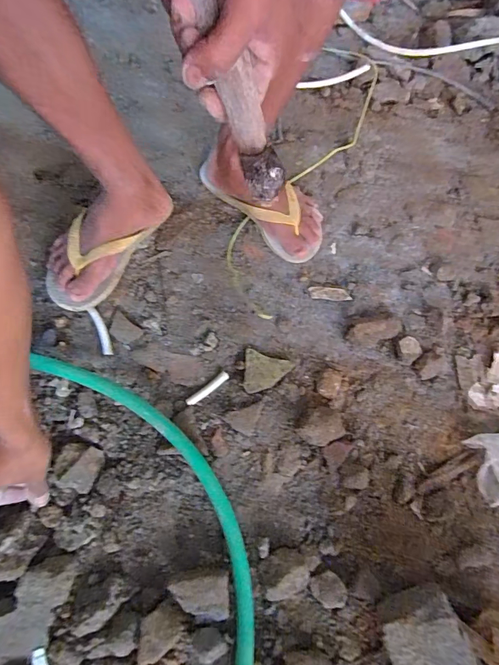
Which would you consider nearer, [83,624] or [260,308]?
[83,624]

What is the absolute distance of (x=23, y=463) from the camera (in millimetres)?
415

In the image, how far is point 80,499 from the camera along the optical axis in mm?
484

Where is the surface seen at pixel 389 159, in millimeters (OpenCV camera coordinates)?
(247, -307, 705)

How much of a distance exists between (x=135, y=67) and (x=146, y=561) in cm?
85.0

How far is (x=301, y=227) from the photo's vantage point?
615 millimetres

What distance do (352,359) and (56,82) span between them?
47.8cm

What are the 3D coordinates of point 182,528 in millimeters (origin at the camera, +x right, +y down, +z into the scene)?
(-82, 239, 484)

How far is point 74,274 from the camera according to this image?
542 mm

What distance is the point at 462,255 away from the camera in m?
0.65

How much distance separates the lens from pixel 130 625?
433 millimetres

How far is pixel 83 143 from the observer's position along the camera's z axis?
0.45 meters

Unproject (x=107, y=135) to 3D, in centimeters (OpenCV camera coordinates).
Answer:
(-16.7, -23.2, 46.9)

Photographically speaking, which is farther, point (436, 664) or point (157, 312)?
point (157, 312)

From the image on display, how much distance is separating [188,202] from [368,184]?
12.08 inches

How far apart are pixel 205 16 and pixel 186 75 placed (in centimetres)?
3.4

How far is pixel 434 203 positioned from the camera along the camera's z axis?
66.2cm

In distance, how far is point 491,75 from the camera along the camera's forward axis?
0.83 m

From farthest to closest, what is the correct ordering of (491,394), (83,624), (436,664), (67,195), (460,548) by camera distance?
1. (67,195)
2. (491,394)
3. (460,548)
4. (83,624)
5. (436,664)

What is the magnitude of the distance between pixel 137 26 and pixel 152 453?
35.67 inches

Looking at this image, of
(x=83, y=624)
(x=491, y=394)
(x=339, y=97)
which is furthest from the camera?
(x=339, y=97)

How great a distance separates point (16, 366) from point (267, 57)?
0.31m
